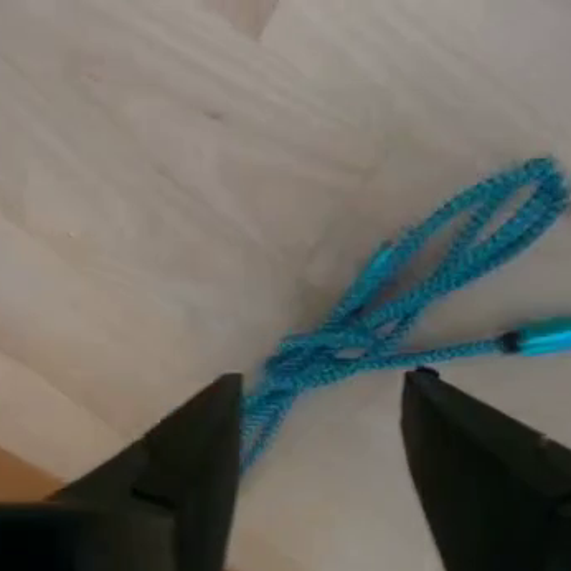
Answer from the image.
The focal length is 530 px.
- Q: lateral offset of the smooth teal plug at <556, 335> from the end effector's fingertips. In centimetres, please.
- Right 6.5 cm
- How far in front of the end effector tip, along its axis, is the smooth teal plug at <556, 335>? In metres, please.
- 0.030 m
